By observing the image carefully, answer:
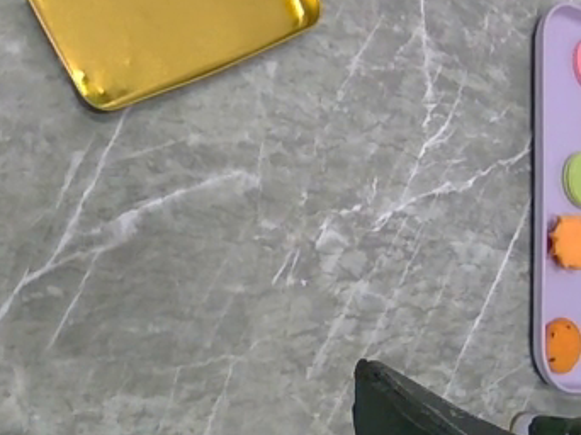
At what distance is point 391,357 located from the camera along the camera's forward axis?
45.3 cm

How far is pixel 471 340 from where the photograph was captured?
49.5cm

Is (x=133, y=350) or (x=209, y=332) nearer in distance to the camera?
(x=133, y=350)

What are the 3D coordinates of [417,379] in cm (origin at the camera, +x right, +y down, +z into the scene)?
(8.6, 11.1, 46.2)

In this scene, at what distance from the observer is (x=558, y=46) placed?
1.921 ft

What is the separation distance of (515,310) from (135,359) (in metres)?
0.304

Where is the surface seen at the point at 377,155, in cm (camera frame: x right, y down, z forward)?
(5.7, -4.1, 47.0)

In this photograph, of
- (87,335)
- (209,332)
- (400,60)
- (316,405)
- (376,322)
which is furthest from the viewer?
(400,60)

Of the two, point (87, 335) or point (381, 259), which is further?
point (381, 259)

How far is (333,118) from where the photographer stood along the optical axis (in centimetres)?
45.5

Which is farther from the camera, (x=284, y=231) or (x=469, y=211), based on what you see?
(x=469, y=211)

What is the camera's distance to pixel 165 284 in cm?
37.1

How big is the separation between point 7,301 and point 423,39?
1.132ft

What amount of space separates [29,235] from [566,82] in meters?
0.450

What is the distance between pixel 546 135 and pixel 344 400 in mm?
278

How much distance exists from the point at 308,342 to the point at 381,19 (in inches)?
9.07

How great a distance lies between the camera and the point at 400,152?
482 mm

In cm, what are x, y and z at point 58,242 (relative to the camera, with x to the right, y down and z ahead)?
(-12.3, 1.2, 34.1)

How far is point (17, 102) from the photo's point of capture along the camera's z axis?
34.1cm

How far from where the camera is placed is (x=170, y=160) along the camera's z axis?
0.385 metres

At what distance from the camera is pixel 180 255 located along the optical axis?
37.9 cm

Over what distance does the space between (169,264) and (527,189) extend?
30.7cm

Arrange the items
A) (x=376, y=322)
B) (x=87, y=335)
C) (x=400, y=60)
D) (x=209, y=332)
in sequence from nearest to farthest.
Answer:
(x=87, y=335)
(x=209, y=332)
(x=376, y=322)
(x=400, y=60)
